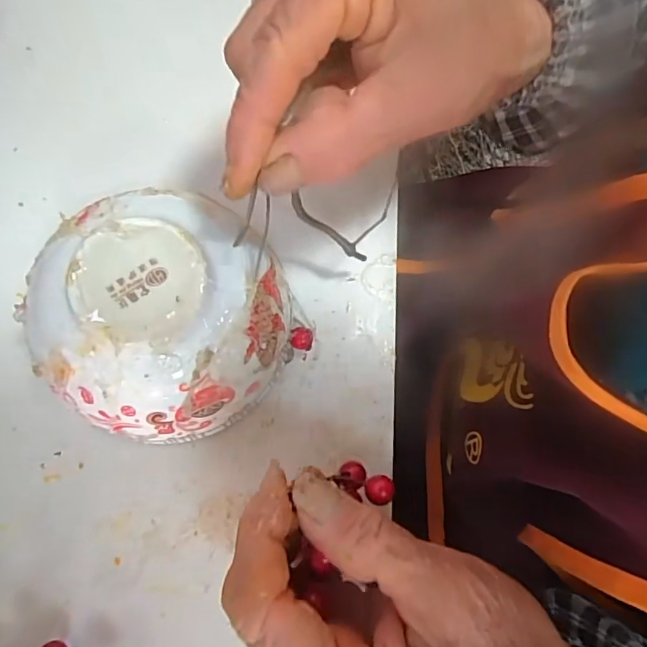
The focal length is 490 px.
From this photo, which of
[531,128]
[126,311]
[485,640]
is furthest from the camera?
[531,128]

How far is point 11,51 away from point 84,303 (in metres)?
0.176

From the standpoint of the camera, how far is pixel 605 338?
0.683 feet

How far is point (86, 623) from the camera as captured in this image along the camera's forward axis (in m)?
0.199

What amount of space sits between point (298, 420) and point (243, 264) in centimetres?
7.8

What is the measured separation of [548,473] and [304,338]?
116 mm

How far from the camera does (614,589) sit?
181mm

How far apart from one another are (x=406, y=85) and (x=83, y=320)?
0.131 meters

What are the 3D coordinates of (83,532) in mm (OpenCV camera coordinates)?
(-100, 87, 206)

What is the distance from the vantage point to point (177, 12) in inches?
10.77

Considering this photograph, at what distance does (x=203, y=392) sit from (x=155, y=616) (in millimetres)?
98

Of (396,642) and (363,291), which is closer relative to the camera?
(396,642)

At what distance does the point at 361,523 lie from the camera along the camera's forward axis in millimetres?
155

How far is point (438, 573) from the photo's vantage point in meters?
0.145

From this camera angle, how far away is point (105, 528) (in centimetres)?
20.8

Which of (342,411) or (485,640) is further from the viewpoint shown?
(342,411)

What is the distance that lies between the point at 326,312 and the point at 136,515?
0.123 m

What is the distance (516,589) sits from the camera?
15.8 cm

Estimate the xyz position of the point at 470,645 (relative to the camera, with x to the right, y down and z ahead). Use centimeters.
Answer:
(4.1, 9.0, 13.8)

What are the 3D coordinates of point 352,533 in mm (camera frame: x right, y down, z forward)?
(9, 65, 153)

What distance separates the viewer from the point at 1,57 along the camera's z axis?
9.95 inches

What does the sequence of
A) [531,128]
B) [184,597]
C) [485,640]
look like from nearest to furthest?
[485,640] < [184,597] < [531,128]

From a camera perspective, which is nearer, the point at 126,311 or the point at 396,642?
the point at 396,642
